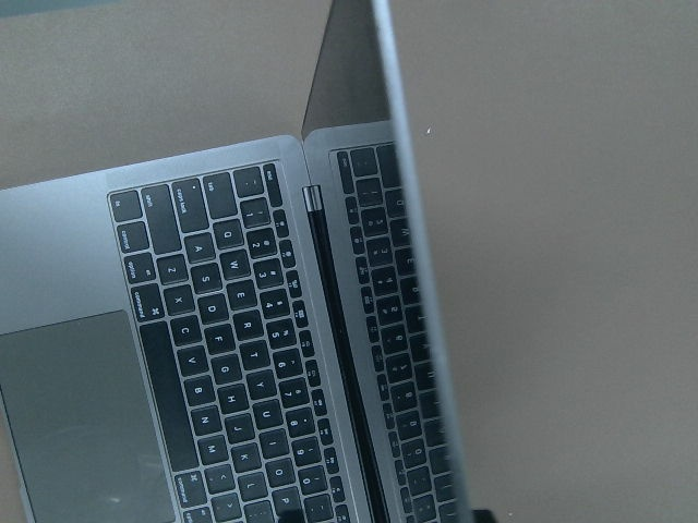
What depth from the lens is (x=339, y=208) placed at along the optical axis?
0.313m

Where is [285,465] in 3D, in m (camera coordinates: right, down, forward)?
(-0.040, 0.127, 0.317)

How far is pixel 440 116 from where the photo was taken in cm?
33.0

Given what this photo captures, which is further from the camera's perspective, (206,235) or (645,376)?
(645,376)

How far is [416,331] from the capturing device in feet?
1.072

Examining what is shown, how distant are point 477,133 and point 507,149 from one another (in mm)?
23

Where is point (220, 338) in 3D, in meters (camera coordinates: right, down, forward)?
(-0.078, 0.046, 0.310)

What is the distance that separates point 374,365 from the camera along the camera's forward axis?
0.323 meters

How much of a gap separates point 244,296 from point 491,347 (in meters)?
0.165

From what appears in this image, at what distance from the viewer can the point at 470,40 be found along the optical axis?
32.9 cm

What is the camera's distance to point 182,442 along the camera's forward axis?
0.313 metres

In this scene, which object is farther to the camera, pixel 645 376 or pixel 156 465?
pixel 645 376

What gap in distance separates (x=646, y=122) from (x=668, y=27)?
0.210 ft

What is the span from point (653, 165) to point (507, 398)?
18.4cm

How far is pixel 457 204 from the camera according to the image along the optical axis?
1.092 ft

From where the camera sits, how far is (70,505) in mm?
313

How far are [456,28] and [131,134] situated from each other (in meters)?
0.218

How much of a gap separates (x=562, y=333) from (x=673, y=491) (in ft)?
0.448

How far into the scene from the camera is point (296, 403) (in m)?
0.316

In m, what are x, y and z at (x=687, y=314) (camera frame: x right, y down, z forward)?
(0.229, 0.034, 0.341)

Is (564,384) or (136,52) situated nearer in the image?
(136,52)
